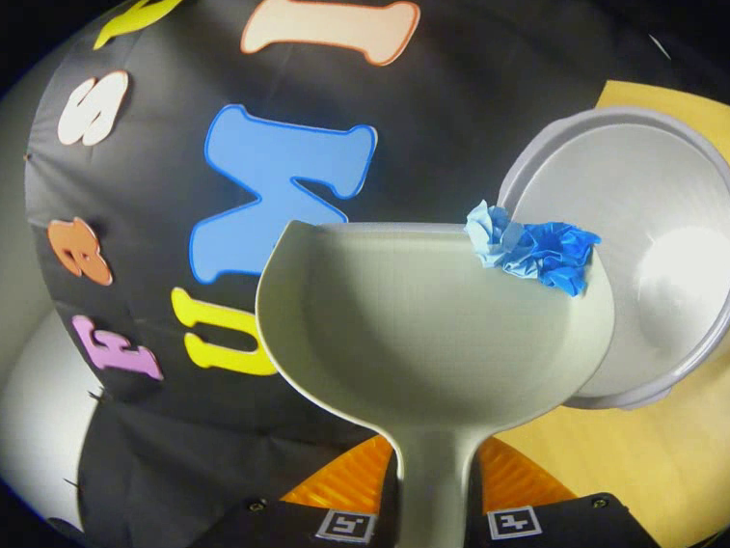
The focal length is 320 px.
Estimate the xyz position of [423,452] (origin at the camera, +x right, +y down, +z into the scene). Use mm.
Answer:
(19, 73, 98)

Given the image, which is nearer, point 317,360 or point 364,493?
point 364,493

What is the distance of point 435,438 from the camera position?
0.338ft

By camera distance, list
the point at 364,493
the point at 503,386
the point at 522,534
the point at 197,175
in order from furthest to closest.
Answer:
the point at 197,175
the point at 503,386
the point at 364,493
the point at 522,534

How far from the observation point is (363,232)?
0.19m

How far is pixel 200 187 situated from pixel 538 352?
0.49 metres

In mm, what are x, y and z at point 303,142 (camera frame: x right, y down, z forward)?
(-98, -219, 426)

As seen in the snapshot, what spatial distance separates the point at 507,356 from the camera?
13.7 centimetres

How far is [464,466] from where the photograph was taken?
8.8 centimetres

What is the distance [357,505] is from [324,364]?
0.08 meters

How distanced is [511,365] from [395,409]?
0.06 meters

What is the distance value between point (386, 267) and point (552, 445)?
0.37m

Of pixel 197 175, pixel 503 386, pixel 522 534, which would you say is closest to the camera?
pixel 522 534

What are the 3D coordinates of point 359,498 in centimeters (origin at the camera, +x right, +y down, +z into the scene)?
(-0.6, 7.7, 7.5)

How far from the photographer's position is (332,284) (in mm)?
178

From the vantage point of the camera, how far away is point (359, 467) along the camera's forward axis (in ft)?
0.31

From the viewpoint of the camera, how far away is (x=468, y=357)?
141 mm

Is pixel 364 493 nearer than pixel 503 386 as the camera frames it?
Yes

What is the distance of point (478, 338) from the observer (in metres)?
0.15

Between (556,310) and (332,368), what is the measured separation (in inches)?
4.79

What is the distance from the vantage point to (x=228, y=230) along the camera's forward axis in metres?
0.46

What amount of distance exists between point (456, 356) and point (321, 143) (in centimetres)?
40.5
